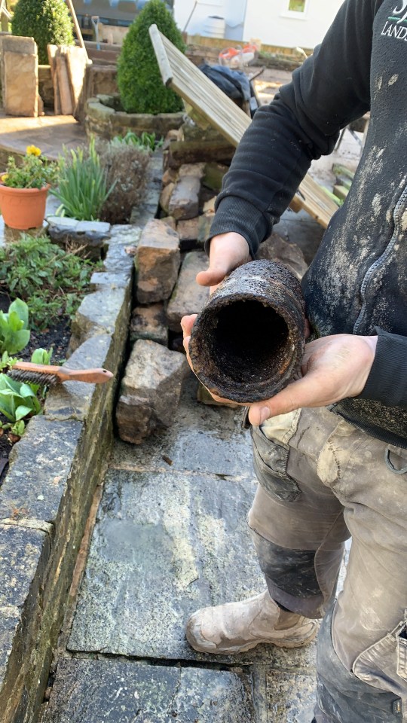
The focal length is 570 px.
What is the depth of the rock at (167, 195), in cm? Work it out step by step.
Opposite edges: (172, 182), (164, 212)
True size ≈ 27.2 cm
Apparent size = √((172 - 164)² + (212 - 182)²) = 31 px
Depth = focal length × true size / apparent size = 570 × 27.2 / 31 = 500.1 cm
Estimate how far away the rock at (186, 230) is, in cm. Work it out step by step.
Opposite edges: (199, 216), (180, 241)
True size ≈ 24.2 cm
Apparent size = √((199 - 180)² + (241 - 216)²) = 31 px
Depth = focal length × true size / apparent size = 570 × 24.2 / 31 = 445.0 cm
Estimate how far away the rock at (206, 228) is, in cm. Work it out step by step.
Opposite edges: (210, 213), (202, 247)
True size ≈ 26.4 cm
Apparent size = √((210 - 202)² + (247 - 213)²) = 35 px
Depth = focal length × true size / apparent size = 570 × 26.4 / 35 = 429.9 cm
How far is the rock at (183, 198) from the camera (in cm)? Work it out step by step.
Opposite edges: (184, 176), (184, 220)
True size ≈ 34.5 cm
Apparent size = 220 - 176 = 44 px
Depth = focal length × true size / apparent size = 570 × 34.5 / 44 = 446.9 cm
